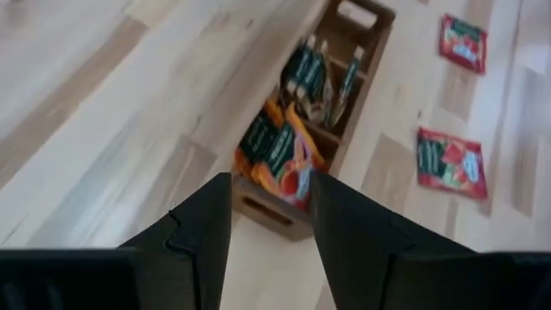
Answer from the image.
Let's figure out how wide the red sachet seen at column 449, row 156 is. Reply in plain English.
The width across the red sachet seen at column 449, row 156 works out to 74mm.
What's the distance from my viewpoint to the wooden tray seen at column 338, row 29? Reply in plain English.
From where the picture was taken, the wooden tray seen at column 338, row 29 is about 369mm away.
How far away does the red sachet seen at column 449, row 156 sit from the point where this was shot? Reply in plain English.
The red sachet seen at column 449, row 156 appears at a camera distance of 343mm.
